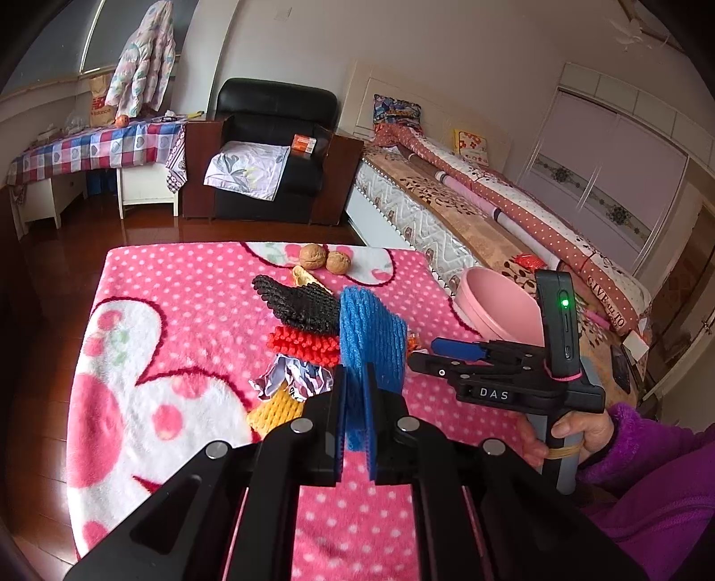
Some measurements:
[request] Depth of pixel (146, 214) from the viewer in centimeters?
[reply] about 118 centimeters
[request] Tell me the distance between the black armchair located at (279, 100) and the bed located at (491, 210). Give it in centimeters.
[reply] about 143 centimeters
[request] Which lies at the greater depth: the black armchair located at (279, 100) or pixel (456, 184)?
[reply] the black armchair located at (279, 100)
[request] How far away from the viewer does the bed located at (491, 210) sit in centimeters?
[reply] about 96 centimeters
